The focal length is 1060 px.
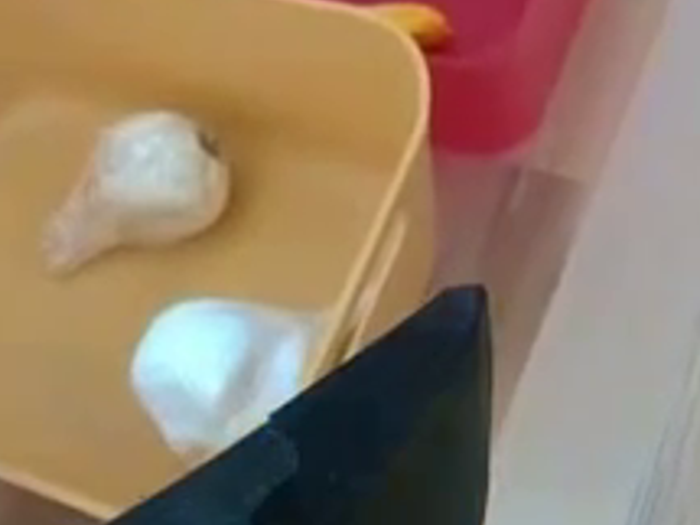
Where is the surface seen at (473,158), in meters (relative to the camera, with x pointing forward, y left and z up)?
(0.354, -0.042, 0.035)

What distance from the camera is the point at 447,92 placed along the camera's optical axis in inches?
12.19

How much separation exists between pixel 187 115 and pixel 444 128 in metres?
0.09

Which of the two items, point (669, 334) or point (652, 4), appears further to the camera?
point (652, 4)

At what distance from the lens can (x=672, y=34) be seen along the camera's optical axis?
353 mm

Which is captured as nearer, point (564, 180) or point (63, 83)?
point (564, 180)

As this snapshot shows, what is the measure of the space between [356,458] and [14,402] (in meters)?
0.30

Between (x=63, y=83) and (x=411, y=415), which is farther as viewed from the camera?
(x=63, y=83)

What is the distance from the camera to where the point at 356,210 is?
35.3 centimetres

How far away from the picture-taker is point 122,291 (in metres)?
0.36

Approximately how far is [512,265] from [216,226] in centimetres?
10.0

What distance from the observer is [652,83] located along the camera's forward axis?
0.35 metres

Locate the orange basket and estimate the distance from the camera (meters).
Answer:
(11,213), 0.391 meters

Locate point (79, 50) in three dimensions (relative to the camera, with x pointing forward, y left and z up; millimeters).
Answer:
(370, 87, 71)

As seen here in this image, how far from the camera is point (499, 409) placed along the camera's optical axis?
31.6 cm

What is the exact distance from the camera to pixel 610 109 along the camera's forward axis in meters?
0.35

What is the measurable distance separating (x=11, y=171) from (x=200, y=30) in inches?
4.18

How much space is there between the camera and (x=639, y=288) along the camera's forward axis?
319 millimetres
